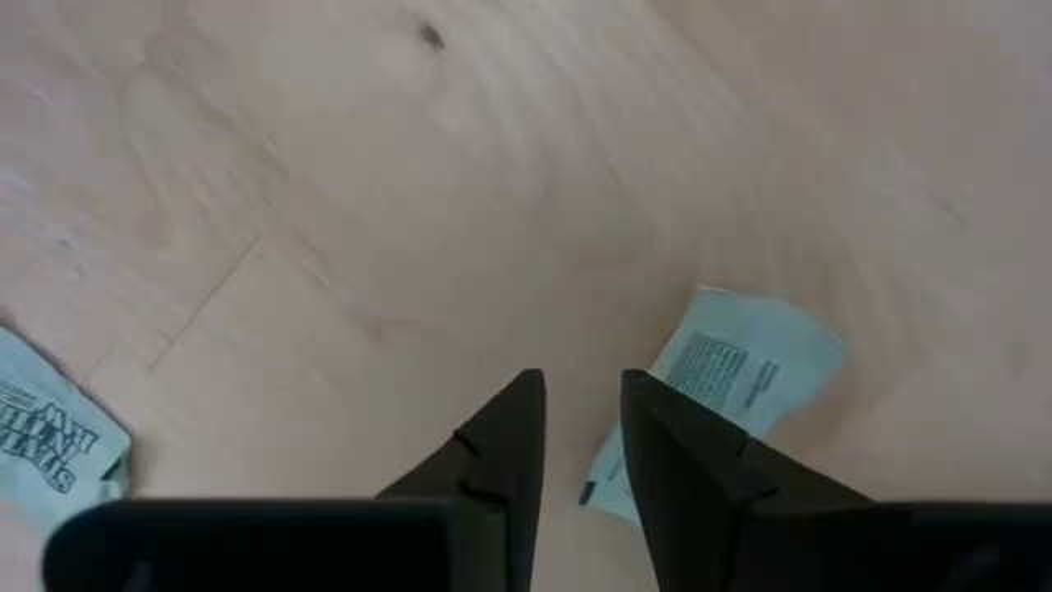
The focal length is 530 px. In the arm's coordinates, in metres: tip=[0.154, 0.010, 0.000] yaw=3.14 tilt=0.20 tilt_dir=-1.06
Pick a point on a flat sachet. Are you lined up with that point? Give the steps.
Flat sachet: pixel (717, 365)
Spot straight below the gripper: (580, 373)
Gap right in the image ≈ 0.030 m
Gap up in the image ≈ 0.003 m
Image right, in the arm's axes = (cos(yaw), sin(yaw)) = (cos(3.14), sin(3.14)) = (-1.000, 0.002)
Image up, in the arm's axes = (-sin(yaw), cos(yaw)) = (-0.002, -1.000)
Move = gap right × image right + gap up × image up = 0.030 × (-1.000, 0.002) + 0.003 × (-0.002, -1.000) = (-0.030, -0.003) m
New position = tip + move = (0.154, 0.010) + (-0.030, -0.003) = (0.124, 0.007) m
Length of the move = √((-0.030)² + (-0.003)²) = 0.030 m
Lined up (within 0.02 m)? 0.030 ≥ 0.02, so no
